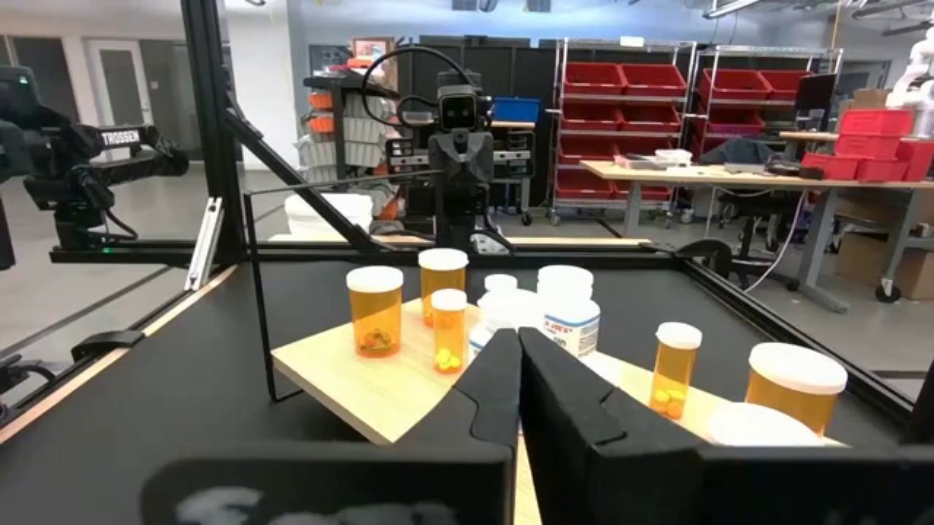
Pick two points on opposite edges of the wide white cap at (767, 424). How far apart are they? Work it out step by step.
True size ≈ 4.0 cm
Opposite edges: (708, 424), (803, 424)
Apparent size = 803 - 708 = 95 px
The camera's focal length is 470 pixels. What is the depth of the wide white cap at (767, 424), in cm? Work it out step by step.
Depth = focal length * true size / apparent size = 470 * 4.0 / 95 = 19.8 cm
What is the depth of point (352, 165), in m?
2.76
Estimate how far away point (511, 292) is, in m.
0.31
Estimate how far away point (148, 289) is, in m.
3.14
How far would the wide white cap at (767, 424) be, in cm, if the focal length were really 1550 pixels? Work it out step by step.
Depth = focal length * true size / apparent size = 1550 * 4.0 / 95 = 65.3 cm
